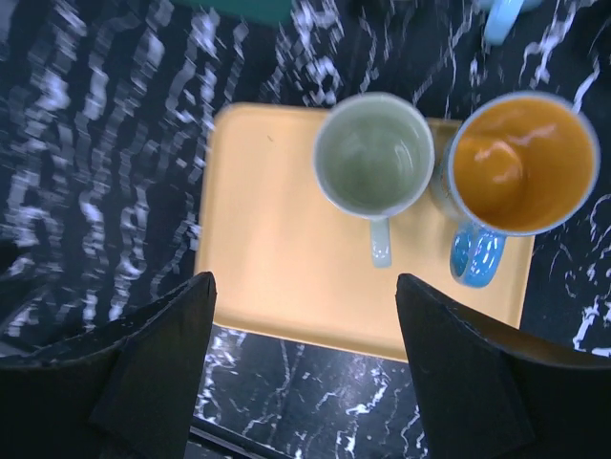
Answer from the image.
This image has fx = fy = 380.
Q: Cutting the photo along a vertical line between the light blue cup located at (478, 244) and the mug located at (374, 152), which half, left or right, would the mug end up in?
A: left
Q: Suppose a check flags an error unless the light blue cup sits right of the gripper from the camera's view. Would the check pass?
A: yes
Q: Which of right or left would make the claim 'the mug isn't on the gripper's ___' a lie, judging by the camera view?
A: right
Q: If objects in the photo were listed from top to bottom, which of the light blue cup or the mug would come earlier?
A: the mug
